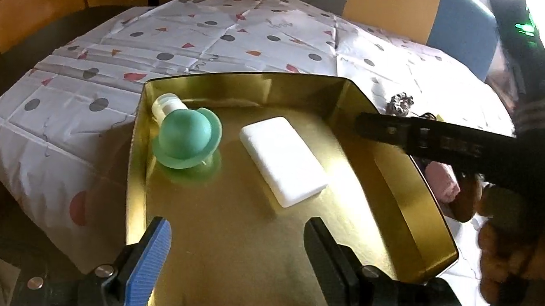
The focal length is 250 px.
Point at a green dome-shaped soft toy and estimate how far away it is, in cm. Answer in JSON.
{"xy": [188, 137], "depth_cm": 24.0}
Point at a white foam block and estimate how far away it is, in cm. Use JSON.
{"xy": [294, 174], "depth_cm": 23.8}
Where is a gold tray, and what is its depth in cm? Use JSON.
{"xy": [236, 291], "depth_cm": 18.3}
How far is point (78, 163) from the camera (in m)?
0.246
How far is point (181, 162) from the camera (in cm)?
24.1
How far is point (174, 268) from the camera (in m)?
0.190
